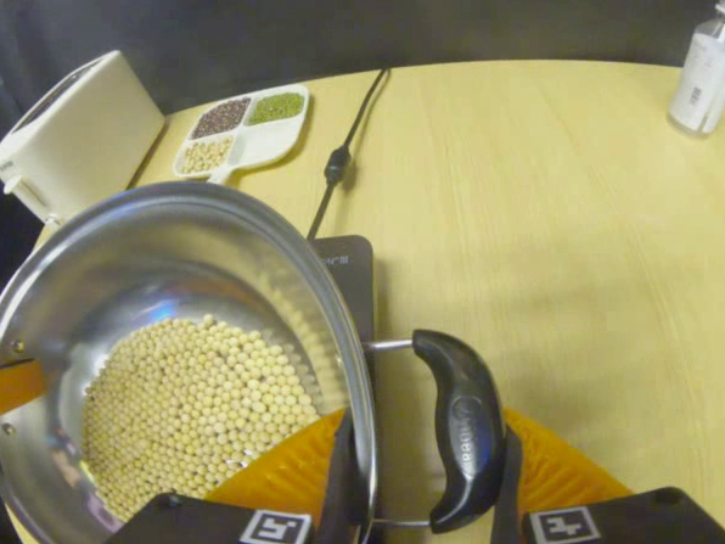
Point to the bottle, then give the depth in centimetres.
Answer: (707, 72), 21.9 cm
In this picture, how far from the camera is pixel (229, 35), in centimetres?
Answer: It's about 38.2 cm away.
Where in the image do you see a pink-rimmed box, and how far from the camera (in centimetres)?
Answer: I'd need a view that shows the pink-rimmed box, and this one doesn't.
Where in the image do you see a round wooden table, and how far from the camera (in centimetres)?
Answer: (607, 268), 25.3 cm
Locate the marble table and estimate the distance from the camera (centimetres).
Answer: I can't tell, because I don't see any marble table.
